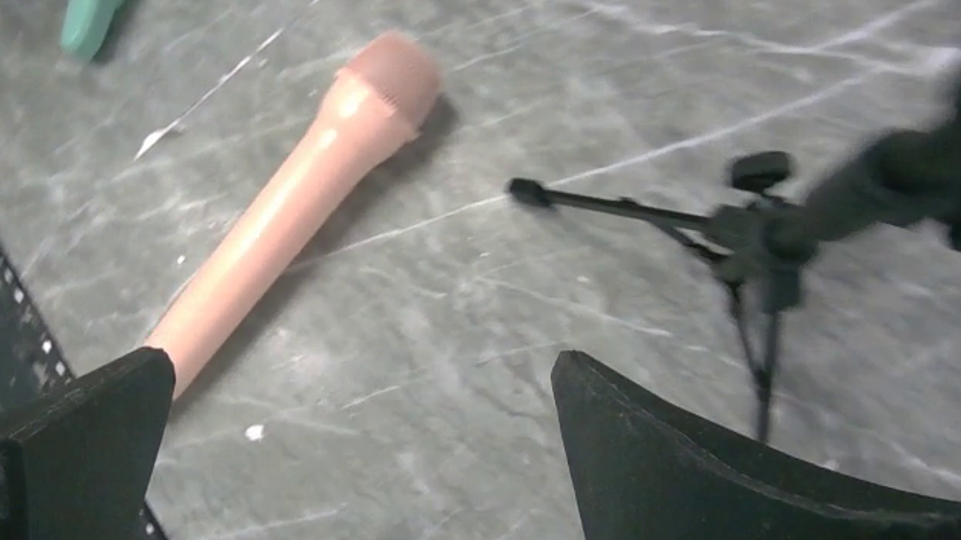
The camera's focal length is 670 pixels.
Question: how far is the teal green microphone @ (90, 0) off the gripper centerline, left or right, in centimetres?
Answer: 16 centimetres left, approximately.

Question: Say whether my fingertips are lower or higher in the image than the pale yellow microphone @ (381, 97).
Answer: In the image, the fingertips appear lower than the pale yellow microphone @ (381, 97).

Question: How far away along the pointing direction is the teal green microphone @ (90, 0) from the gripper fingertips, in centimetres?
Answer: The teal green microphone @ (90, 0): 29 centimetres.

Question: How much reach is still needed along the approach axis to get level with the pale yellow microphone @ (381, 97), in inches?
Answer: 7 inches more.

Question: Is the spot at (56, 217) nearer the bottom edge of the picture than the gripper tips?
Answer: No.

